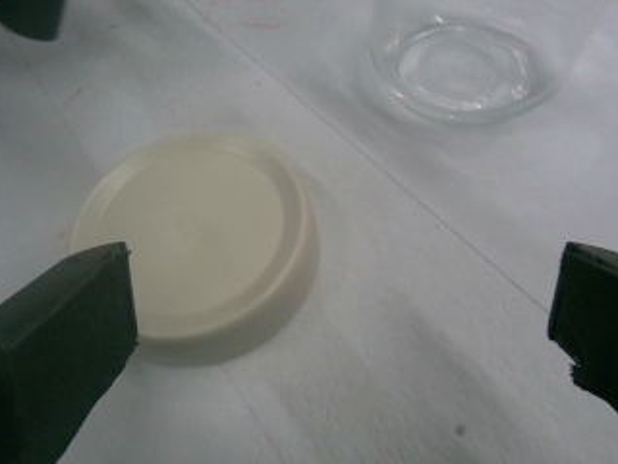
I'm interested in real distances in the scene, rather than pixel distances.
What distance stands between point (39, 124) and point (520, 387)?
0.727 feet

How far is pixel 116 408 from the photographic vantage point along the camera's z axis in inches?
5.00

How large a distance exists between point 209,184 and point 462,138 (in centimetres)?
10.5

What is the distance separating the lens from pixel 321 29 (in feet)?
0.713

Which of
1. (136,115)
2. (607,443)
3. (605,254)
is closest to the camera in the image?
(605,254)

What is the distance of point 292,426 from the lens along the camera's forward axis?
0.123m

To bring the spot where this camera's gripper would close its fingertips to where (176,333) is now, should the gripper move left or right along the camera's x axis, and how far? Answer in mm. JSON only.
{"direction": "left", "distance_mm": 46}

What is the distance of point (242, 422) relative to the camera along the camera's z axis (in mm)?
124

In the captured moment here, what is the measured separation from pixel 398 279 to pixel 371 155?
0.055 metres

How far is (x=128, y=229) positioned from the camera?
139mm

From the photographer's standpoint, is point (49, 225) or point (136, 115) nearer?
point (49, 225)

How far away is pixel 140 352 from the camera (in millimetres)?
135

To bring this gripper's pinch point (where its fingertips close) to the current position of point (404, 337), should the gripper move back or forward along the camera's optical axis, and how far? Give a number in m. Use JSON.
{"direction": "forward", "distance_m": 0.021}

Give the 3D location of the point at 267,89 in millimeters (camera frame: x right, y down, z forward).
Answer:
(-19, -66, 196)

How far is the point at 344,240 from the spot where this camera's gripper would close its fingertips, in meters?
0.041

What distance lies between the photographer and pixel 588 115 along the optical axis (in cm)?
17.7

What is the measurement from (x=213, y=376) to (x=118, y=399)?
3.0 cm

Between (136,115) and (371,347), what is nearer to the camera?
(371,347)

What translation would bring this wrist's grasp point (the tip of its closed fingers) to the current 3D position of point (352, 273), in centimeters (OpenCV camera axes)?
(0.8, 0.8, 3.3)

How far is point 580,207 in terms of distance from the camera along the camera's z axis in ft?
0.507

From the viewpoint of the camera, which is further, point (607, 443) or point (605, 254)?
point (607, 443)

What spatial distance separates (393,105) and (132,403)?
0.154 m

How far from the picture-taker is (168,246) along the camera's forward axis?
136mm

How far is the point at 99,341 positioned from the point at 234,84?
0.513 ft

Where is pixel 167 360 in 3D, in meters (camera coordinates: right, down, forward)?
(-0.046, 0.041, 0.134)

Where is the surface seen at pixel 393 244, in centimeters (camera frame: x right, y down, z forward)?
(3.0, 0.5, 15.1)

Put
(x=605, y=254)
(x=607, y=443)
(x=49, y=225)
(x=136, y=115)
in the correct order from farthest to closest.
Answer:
(x=136, y=115), (x=49, y=225), (x=607, y=443), (x=605, y=254)
